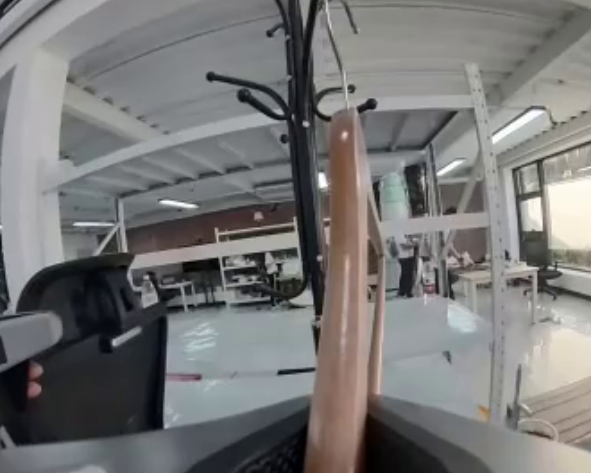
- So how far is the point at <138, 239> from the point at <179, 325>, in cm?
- Approximately 482.1 centimetres.
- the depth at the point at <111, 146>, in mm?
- Approximately 2936 millimetres.
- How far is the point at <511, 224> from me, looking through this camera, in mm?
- Approximately 3855 millimetres.
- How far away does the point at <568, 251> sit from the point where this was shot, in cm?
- Approximately 308.5 centimetres.
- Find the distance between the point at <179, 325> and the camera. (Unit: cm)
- Approximately 157.2 centimetres.
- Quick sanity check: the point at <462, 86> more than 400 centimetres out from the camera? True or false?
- False.
